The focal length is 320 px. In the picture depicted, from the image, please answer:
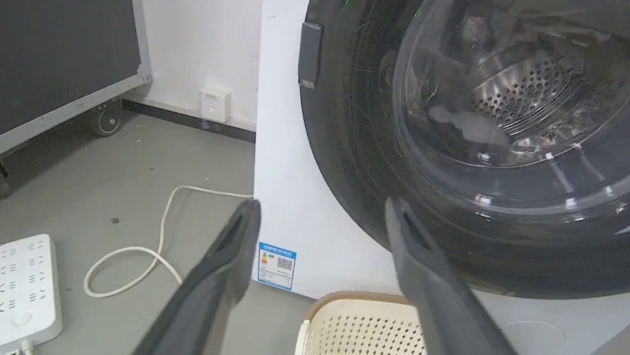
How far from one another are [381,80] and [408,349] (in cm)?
44.0

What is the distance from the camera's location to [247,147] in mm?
1093

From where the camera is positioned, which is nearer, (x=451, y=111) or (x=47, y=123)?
(x=451, y=111)

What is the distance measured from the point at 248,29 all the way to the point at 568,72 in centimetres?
82.0

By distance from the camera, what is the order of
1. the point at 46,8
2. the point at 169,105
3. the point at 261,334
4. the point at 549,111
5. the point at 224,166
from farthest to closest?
1. the point at 169,105
2. the point at 224,166
3. the point at 46,8
4. the point at 261,334
5. the point at 549,111

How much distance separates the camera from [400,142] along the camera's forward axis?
1.287 feet

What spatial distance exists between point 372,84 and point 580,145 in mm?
259

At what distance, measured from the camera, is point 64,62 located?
781mm

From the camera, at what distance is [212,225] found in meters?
0.767

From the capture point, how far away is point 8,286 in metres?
0.546

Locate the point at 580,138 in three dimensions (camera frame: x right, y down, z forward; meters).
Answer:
(0.312, -0.046, 0.353)

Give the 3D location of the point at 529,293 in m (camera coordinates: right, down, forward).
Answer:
(0.270, 0.146, 0.376)

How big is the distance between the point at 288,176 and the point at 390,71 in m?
0.200

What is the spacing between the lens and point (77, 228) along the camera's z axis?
2.348 ft

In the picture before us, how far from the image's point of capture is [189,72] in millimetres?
1050

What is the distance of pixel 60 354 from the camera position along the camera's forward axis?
1.616 feet

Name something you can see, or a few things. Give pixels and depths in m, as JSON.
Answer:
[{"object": "white washing machine", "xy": [285, 158], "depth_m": 0.441}, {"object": "white wall", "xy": [200, 28], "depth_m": 0.962}, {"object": "black wheeled case", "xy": [14, 61], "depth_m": 0.665}, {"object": "washing machine door", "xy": [497, 158], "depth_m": 0.392}, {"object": "blue-and-white sticker", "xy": [276, 266], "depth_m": 0.570}]

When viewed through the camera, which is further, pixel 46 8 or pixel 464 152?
pixel 46 8
